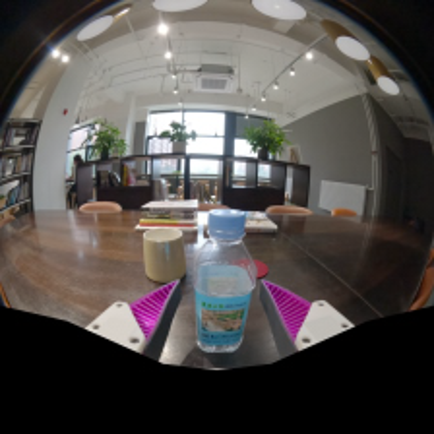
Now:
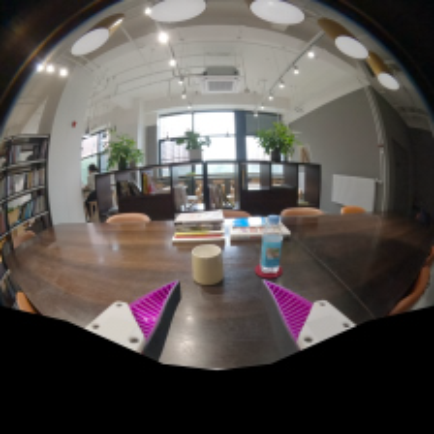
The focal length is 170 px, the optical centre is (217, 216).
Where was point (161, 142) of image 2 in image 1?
[149, 139]
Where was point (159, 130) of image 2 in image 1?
[148, 127]
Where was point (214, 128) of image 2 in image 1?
[203, 129]
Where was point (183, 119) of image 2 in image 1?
[173, 116]
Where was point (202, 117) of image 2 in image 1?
[192, 116]
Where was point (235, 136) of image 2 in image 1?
[223, 138]
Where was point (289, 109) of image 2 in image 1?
[281, 113]
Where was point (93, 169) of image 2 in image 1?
[78, 160]
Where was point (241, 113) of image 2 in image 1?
[231, 115]
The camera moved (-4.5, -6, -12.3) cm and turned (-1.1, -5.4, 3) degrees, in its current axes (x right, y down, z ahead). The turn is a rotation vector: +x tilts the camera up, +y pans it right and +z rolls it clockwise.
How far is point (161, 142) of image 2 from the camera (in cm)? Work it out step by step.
In image 1: (149, 139)
Lens distortion: too large to triangulate
Depth by eye ≈ 613.1 cm
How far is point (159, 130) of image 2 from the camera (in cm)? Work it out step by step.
In image 1: (148, 127)
Lens distortion: too large to triangulate
Depth by eye ≈ 600.4 cm
